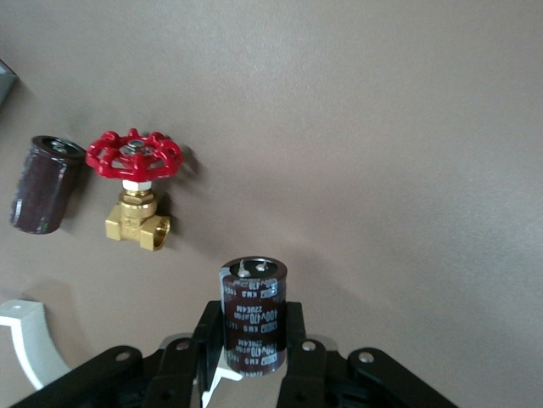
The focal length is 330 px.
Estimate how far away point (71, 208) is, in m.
0.241
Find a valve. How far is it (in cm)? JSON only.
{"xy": [138, 159], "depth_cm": 17.6}
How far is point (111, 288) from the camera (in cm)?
25.2
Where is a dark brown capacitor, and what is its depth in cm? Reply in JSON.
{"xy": [53, 163], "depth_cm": 21.0}
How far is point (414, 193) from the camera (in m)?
0.200
